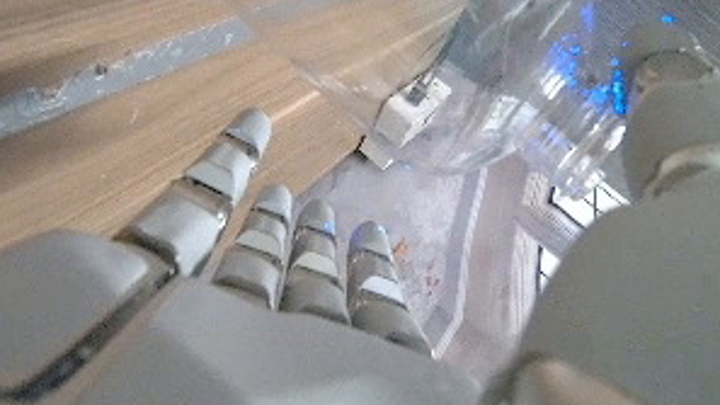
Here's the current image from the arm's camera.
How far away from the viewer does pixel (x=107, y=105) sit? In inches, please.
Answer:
9.5 in.
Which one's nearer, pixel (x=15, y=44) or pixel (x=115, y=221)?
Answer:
Pixel (x=15, y=44).
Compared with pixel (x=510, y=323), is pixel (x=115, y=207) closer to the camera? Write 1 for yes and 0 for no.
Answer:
1
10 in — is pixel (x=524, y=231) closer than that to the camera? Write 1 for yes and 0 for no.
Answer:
0
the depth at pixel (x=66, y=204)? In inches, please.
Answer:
10.4 in.
